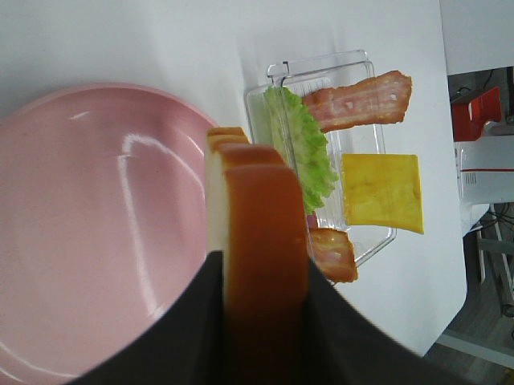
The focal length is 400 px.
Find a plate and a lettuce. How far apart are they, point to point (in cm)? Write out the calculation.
Plate: at (102, 204), depth: about 25.9 cm
Lettuce: at (316, 176), depth: about 31.1 cm
Gap across the image: about 14.9 cm
Depth gap = 31.1 - 25.9 = 5.2 cm
Straight-line distance = sqrt(gap across the image^2 + depth gap^2) = sqrt(14.9^2 + 5.2^2) = 15.8 cm
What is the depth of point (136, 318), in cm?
27.9
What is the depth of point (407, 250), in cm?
54.5
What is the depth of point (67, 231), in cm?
24.6
